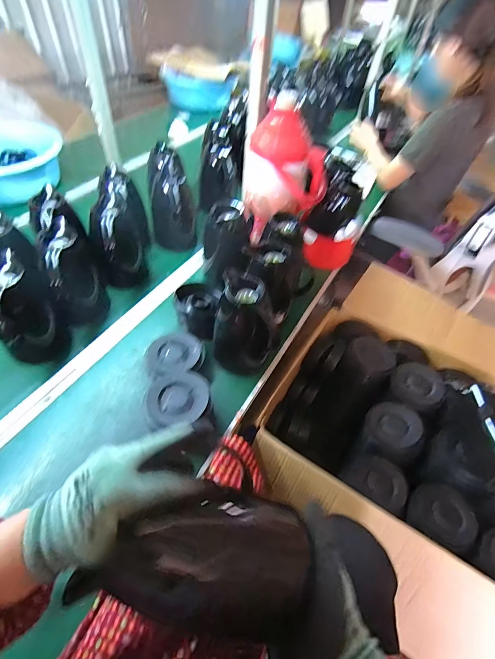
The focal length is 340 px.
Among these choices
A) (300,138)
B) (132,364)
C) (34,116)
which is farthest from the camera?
(34,116)

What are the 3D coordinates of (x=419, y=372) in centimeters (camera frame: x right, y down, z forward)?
(41.6, 10.4, 82.5)

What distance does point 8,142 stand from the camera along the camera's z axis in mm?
1294

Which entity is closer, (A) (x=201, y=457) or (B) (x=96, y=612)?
(B) (x=96, y=612)

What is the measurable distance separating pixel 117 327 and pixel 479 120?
51.74 inches

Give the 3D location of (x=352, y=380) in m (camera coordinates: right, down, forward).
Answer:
(0.273, 0.132, 0.884)

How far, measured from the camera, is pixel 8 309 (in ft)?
2.231

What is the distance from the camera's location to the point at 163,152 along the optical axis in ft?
3.383

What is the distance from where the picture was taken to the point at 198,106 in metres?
1.826

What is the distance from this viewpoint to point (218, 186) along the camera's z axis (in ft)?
3.603

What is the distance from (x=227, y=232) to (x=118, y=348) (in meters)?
0.372

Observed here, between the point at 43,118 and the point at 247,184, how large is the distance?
1.251 meters

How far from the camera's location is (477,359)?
87.7cm

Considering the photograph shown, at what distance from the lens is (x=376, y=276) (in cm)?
103.7

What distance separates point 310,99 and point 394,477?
5.207 ft

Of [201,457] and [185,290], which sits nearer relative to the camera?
[201,457]

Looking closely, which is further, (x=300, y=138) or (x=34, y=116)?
(x=34, y=116)

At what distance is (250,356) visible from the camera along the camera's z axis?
0.748m

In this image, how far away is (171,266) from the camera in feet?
3.242

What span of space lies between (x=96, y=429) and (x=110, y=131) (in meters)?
1.068

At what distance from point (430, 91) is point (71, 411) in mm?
1627

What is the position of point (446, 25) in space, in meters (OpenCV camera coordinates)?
(0.648, -0.990, 1.109)

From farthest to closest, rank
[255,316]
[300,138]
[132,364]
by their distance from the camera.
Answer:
1. [300,138]
2. [132,364]
3. [255,316]
